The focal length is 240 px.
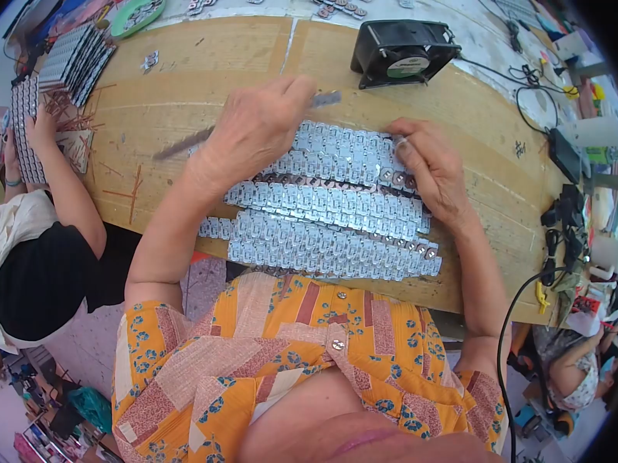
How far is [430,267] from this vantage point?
311 mm

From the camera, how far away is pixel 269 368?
7.36 inches

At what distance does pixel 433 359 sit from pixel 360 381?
11.5 cm

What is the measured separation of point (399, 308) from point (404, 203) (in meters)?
0.138

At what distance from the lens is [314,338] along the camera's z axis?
0.220 m

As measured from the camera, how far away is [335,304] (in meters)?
0.288

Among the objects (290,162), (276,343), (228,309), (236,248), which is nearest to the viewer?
(276,343)

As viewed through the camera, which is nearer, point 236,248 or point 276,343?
point 276,343

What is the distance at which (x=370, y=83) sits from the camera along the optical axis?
0.270m

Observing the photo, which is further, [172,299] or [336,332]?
[172,299]

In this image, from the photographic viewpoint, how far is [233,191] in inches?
11.03

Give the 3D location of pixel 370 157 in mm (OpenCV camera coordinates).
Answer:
(79, -94, 286)

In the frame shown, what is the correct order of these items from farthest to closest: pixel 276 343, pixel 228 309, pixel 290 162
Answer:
pixel 290 162 > pixel 228 309 > pixel 276 343

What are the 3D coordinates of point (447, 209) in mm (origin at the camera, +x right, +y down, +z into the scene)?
(161, -27, 240)

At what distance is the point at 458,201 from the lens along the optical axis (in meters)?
0.232

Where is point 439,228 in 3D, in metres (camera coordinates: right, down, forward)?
(0.194, -0.006, 0.317)

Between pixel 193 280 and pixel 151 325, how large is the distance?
1.061m

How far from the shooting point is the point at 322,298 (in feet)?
0.953

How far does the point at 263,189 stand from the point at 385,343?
22.5 cm

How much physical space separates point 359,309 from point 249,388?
0.576 feet

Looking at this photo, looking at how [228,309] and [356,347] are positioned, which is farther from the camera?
[228,309]

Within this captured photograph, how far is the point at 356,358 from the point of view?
0.205 m

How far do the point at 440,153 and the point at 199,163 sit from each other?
24.5 cm
